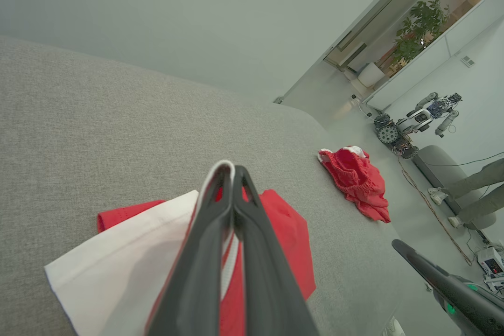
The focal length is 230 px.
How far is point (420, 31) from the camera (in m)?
3.023
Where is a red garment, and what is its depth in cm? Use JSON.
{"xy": [357, 178], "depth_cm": 40.4}
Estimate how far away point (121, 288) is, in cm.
15.3
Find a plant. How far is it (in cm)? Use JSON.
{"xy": [423, 24], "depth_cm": 298.8}
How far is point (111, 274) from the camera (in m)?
0.154
